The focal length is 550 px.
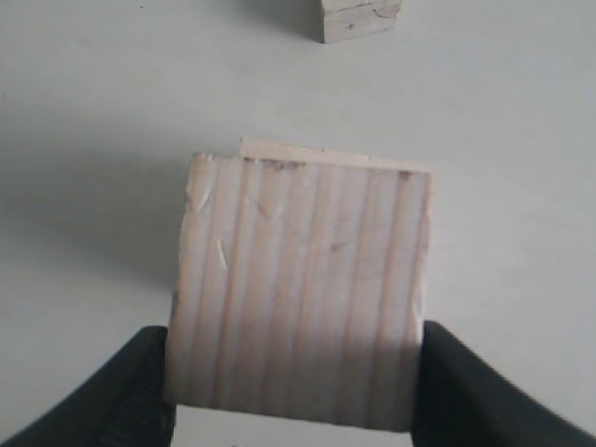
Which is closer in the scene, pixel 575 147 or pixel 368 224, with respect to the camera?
pixel 368 224

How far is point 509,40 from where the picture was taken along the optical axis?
301 mm

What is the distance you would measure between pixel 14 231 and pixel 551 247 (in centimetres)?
29.0

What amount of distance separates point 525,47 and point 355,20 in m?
0.095

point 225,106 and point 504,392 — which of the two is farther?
point 225,106

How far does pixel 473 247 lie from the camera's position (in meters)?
0.297

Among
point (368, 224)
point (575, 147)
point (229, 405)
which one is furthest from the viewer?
point (575, 147)

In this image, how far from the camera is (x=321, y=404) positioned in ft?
0.332

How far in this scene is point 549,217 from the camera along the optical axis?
0.971 ft

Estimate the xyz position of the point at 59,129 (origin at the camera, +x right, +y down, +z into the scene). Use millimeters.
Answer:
(-134, -53, 309)

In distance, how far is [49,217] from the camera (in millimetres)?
307

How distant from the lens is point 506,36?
0.302m

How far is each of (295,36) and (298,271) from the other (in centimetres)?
23.1

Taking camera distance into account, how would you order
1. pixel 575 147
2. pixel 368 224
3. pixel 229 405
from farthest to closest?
1. pixel 575 147
2. pixel 368 224
3. pixel 229 405

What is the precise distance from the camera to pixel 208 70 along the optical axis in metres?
0.308

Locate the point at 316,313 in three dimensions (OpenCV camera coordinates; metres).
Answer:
(0.003, 0.017, 0.104)

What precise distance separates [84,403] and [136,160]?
23.9cm

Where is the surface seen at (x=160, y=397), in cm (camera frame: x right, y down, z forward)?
(-2.6, 3.3, 10.5)

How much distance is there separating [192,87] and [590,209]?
22.2cm

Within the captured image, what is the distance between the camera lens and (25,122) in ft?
1.019

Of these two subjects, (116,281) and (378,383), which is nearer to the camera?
(378,383)

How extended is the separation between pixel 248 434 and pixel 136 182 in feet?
0.813

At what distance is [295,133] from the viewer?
11.96 inches
